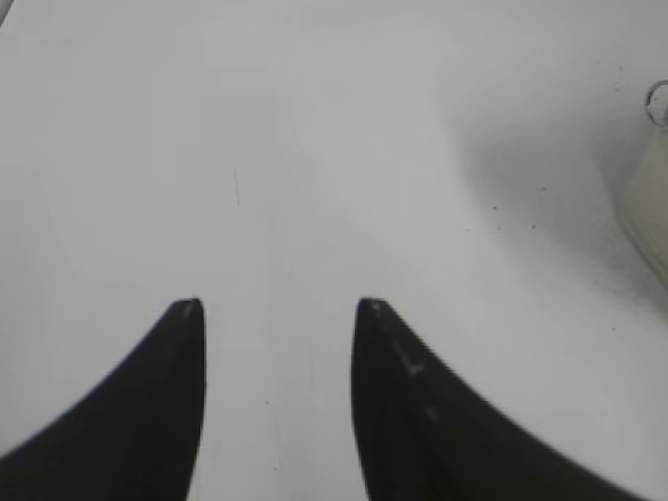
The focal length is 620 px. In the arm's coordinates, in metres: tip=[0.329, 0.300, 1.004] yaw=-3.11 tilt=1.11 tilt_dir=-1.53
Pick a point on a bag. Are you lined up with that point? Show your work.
Bag: at (649, 197)
Where the gripper would land if it went straight down: below the image
Error right in the image ≈ 0.234 m
Error up in the image ≈ 0.203 m
Image right, in the arm's axes = (cos(yaw), sin(yaw)) = (cos(-3.11), sin(-3.11)) = (-1.000, -0.032)
Image up, in the arm's axes = (-sin(yaw), cos(yaw)) = (0.032, -1.000)
Move = error right × image right + error up × image up = 0.234 × (-1.000, -0.032) + 0.203 × (0.032, -1.000) = (-0.228, -0.210) m
Goal = tip + move = (0.329, 0.300) + (-0.228, -0.210) = (0.101, 0.090) m
Distance to move = √((-0.228)² + (-0.210)²) = 0.310 m
Lined up (within 0.02 m)? 0.310 ≥ 0.02, so no
